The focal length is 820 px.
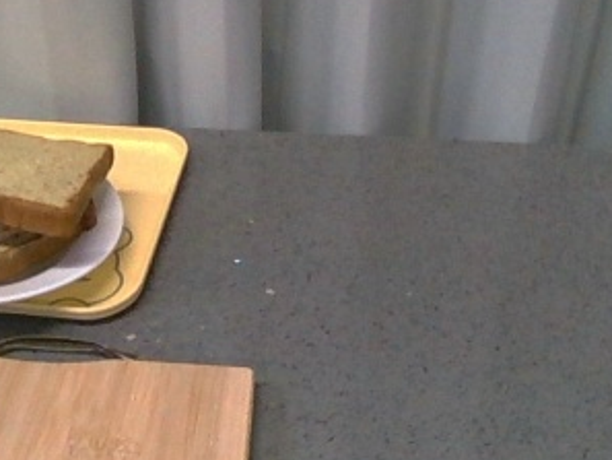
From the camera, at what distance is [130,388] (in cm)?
44.7

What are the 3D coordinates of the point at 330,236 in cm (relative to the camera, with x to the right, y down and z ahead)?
(1.7, 0.4, 59.6)

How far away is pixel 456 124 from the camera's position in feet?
2.438

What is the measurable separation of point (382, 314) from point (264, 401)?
0.341 feet

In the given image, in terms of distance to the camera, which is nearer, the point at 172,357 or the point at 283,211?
the point at 172,357

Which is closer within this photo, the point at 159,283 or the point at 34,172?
the point at 34,172

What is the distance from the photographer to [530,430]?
462 mm

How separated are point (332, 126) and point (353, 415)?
1.100 ft

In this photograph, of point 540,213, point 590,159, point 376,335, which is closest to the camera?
point 376,335

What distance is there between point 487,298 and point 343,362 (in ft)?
0.376

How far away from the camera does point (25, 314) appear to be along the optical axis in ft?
1.678

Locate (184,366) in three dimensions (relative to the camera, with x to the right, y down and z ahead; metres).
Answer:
(-0.068, 0.075, 0.463)

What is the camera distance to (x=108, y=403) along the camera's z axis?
0.438 metres

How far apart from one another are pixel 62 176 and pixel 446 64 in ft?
1.210

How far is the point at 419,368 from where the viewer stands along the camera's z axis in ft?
1.617

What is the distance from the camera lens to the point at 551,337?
0.521m

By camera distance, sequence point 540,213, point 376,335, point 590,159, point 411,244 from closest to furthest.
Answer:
1. point 376,335
2. point 411,244
3. point 540,213
4. point 590,159

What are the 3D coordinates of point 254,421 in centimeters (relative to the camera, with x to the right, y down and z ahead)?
(-2.9, 10.3, 45.4)

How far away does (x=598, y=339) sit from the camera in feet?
1.712

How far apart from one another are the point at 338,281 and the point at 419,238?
0.259ft

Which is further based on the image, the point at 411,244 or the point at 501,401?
the point at 411,244

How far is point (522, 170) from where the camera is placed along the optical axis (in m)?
0.683

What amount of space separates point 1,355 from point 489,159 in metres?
0.419
